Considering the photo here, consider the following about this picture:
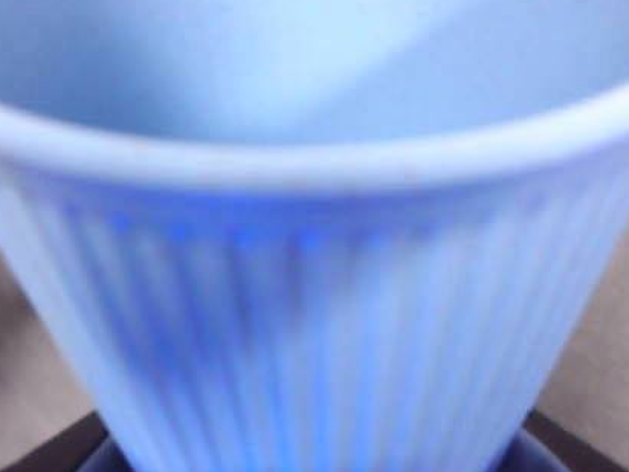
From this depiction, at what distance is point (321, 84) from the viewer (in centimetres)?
11.3

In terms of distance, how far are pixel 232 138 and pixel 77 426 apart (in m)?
0.05

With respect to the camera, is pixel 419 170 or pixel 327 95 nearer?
pixel 419 170

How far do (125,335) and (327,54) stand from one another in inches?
2.53

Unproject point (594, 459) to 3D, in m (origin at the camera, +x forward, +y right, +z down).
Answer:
(0.100, 0.041, 0.033)

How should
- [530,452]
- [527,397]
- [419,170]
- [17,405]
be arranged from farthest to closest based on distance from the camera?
[17,405] → [530,452] → [527,397] → [419,170]

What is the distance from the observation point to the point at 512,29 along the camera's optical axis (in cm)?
9.3

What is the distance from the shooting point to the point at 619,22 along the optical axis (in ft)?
0.25

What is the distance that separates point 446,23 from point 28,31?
5.6 cm

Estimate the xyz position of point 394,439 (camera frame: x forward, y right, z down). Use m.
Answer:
(0.069, 0.008, 0.021)

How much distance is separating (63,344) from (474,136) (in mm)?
49

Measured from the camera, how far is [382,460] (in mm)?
71

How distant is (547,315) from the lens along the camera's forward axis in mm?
64

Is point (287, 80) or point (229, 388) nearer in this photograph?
point (229, 388)

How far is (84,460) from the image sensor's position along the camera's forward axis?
96 millimetres

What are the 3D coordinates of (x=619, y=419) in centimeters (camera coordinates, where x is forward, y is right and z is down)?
(36.0, 16.1, 9.7)

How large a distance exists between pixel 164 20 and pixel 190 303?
60 millimetres

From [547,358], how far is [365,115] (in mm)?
54

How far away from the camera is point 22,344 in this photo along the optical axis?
0.37 meters

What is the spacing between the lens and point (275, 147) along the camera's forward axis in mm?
117

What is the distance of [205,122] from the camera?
112 mm

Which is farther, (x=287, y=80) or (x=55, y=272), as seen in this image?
(x=287, y=80)

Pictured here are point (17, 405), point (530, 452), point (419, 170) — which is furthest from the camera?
point (17, 405)
